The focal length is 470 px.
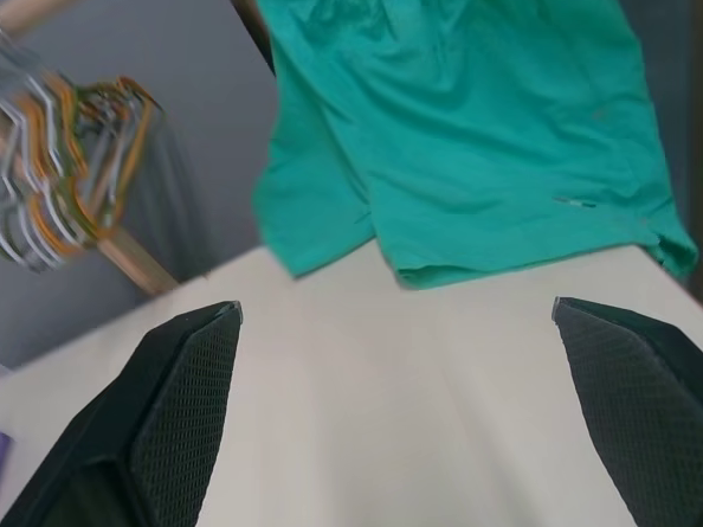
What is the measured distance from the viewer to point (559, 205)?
390 millimetres

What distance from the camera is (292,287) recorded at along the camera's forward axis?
1.543 feet

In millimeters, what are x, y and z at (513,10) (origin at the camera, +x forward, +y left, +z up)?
(406, -141, 222)

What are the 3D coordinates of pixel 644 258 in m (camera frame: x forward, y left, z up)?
(0.318, -0.204, 0.003)

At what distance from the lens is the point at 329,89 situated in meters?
0.443

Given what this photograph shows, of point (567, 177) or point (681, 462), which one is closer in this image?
point (681, 462)

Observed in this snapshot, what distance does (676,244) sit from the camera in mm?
362

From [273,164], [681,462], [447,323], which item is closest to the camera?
[681,462]

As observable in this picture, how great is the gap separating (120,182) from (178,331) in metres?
0.467

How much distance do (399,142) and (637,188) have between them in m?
0.214

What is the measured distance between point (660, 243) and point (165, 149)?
586 mm

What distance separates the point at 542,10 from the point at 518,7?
20 mm

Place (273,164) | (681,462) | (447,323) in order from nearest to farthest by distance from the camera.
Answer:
1. (681,462)
2. (447,323)
3. (273,164)

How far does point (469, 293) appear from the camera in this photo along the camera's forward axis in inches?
14.34

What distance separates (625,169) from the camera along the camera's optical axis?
0.399 metres

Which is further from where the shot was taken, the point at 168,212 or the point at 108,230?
the point at 168,212

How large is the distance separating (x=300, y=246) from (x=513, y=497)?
0.311 meters

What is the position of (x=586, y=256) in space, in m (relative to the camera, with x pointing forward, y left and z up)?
(0.340, -0.174, 0.005)

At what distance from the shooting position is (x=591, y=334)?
0.088 meters

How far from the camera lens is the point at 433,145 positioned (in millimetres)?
454

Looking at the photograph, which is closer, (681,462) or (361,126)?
(681,462)

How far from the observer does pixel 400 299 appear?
15.45 inches

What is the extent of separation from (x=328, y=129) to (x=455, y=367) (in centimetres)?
27.2
